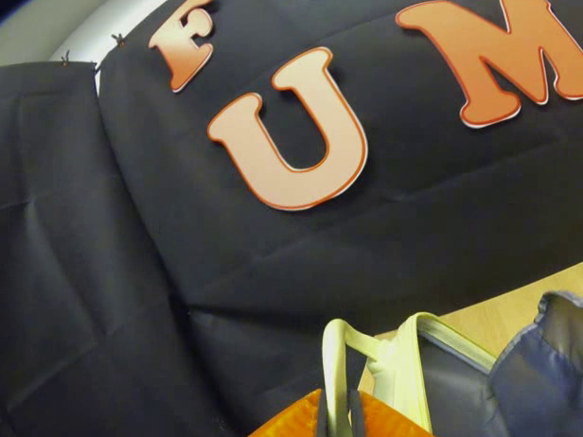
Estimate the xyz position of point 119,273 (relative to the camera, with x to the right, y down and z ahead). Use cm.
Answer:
(-37.9, 11.8, 56.6)

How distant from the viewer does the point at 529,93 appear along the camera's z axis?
339 millimetres

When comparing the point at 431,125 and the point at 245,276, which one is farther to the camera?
the point at 245,276

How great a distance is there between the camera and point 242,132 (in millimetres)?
543

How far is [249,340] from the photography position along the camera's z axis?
66.2 cm

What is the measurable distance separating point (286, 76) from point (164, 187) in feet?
1.244

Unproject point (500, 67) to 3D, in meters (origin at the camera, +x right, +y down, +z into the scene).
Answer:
(0.319, -0.305, 0.346)

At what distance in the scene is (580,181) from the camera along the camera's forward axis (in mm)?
343

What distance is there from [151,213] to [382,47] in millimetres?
632

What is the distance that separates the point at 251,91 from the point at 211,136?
128 mm

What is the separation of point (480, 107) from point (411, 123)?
0.403 ft

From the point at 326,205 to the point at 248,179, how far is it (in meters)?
0.160

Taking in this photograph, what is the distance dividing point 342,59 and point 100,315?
708 mm

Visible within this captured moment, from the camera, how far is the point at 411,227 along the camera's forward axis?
490mm

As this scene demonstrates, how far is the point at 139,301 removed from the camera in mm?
567

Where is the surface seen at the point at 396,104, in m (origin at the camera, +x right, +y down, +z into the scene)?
(0.160, -0.217, 0.437)

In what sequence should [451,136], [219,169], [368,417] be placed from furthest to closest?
1. [219,169]
2. [451,136]
3. [368,417]

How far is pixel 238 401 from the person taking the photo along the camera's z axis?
58.1 centimetres

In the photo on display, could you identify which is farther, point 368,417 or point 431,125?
point 431,125

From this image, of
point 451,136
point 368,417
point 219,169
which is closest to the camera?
point 368,417

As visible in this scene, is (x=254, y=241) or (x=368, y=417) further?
(x=254, y=241)

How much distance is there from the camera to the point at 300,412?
98 millimetres

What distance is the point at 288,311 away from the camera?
0.633m
